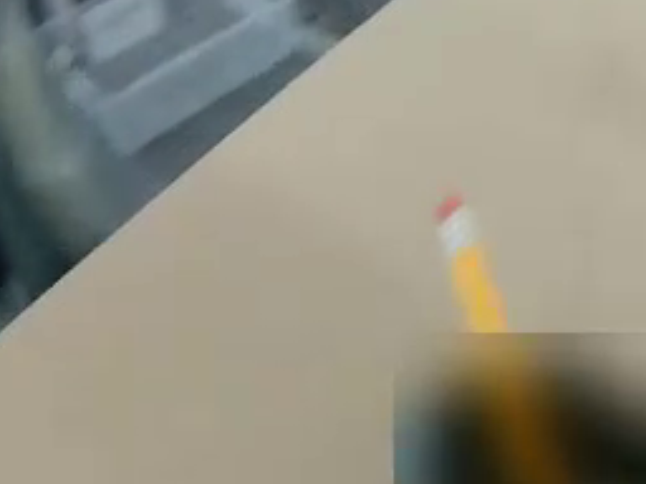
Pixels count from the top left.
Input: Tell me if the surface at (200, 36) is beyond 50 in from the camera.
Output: Yes
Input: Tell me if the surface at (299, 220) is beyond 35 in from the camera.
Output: No
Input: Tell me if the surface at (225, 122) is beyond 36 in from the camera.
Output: Yes
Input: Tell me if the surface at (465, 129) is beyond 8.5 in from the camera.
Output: Yes
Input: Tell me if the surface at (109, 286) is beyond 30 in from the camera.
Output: No
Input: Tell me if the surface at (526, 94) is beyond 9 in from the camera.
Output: Yes
